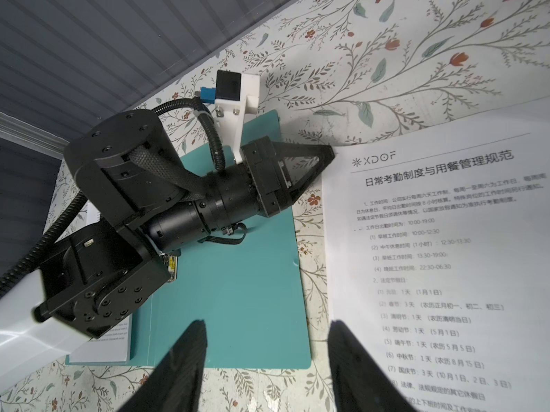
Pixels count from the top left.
is the files at (468, 250) behind the teal folder at (242, 286) depth-wise
(Y/N)
N.

is the spot at (529, 214) behind the spot at (93, 391) depth-wise
(Y/N)
N.

is the spot at (308, 14) behind the spot at (441, 280) depth-wise
(Y/N)
Y.

is the spot at (318, 44) behind the spot at (451, 122) depth-wise
(Y/N)
Y.

